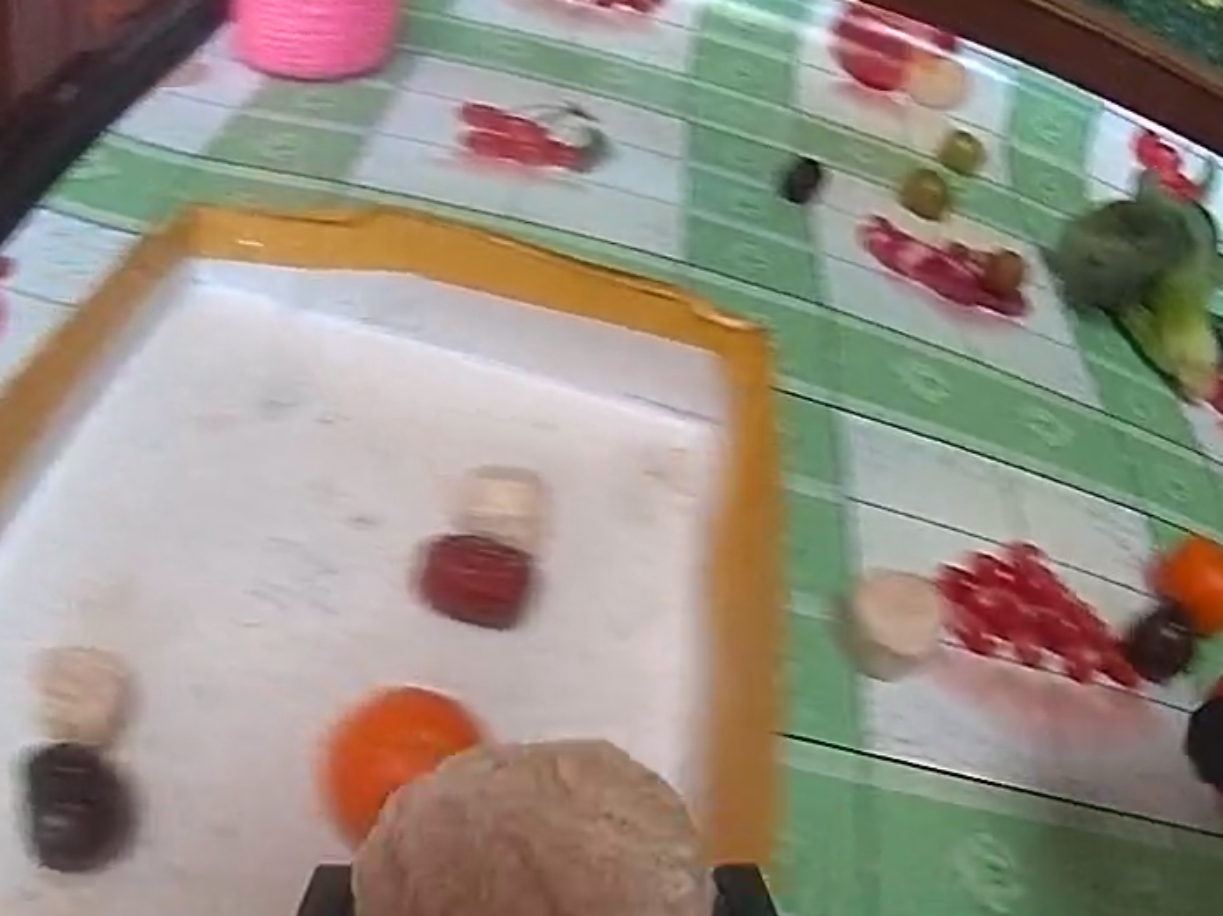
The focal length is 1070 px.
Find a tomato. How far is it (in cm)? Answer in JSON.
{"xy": [405, 726], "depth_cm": 21.2}
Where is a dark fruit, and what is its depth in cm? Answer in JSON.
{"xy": [75, 798], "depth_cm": 19.8}
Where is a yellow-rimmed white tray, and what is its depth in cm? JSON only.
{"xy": [211, 482], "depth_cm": 27.7}
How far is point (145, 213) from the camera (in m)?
0.348
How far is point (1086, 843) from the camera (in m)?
0.268
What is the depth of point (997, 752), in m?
0.280
